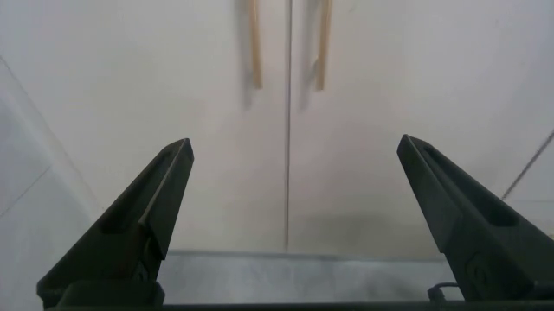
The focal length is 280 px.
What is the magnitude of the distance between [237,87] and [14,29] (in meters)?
0.277

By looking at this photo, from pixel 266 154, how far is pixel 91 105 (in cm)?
27.0

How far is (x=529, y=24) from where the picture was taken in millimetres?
312

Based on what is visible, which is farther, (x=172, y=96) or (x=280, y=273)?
(x=280, y=273)

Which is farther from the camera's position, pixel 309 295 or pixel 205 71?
pixel 309 295

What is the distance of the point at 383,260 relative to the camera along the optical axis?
2.599ft

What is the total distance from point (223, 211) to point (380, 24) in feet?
1.407

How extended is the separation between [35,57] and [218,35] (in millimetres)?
247

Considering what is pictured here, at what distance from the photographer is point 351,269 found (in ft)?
2.555

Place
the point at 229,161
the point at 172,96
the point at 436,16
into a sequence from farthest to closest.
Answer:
the point at 229,161, the point at 172,96, the point at 436,16

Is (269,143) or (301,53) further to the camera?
(269,143)

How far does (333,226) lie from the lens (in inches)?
23.45

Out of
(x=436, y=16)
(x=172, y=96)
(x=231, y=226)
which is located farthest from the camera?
(x=231, y=226)

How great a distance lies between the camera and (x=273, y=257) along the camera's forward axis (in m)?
0.812

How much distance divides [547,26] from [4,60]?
66.7 centimetres

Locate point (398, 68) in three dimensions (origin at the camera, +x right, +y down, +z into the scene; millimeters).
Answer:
(155, -112, 352)

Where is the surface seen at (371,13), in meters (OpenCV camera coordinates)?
(0.107, -0.160, 0.309)

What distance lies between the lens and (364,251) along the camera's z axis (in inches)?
26.03

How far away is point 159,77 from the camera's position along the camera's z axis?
14.69 inches

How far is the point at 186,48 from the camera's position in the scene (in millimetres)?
346

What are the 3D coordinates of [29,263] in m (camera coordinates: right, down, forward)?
(-0.426, 0.186, 0.480)

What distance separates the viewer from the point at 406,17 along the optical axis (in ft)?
1.020

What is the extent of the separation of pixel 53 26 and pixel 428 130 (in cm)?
51.4
